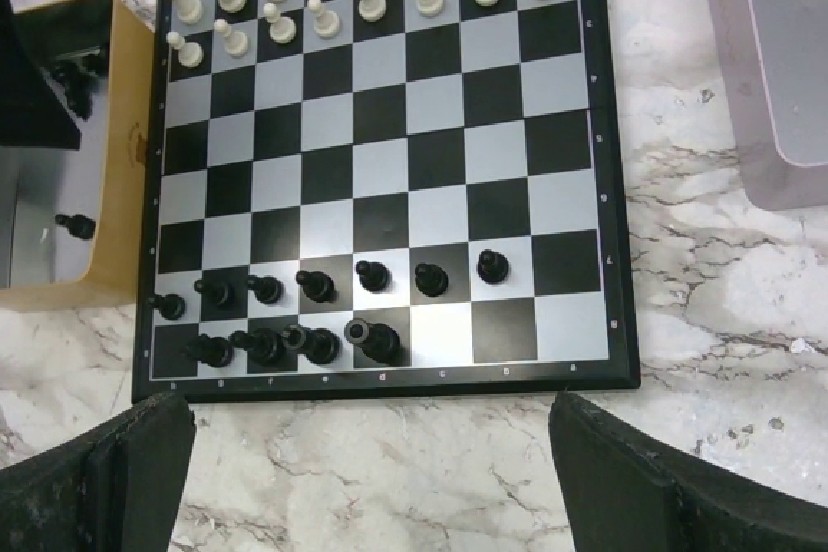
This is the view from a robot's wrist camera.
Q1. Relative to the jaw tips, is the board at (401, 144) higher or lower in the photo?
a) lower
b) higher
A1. b

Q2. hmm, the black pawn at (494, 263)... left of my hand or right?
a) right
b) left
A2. a

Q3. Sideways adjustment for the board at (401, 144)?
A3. Right: 1.2 centimeters.

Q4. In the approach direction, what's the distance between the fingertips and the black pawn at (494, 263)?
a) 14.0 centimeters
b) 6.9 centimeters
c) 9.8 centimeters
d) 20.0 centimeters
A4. a

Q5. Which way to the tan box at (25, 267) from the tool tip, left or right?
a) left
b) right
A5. a

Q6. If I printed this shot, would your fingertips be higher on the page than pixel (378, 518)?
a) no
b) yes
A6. b

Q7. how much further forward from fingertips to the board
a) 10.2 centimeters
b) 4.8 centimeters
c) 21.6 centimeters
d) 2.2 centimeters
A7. c

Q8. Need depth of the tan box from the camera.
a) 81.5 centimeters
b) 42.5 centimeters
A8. b

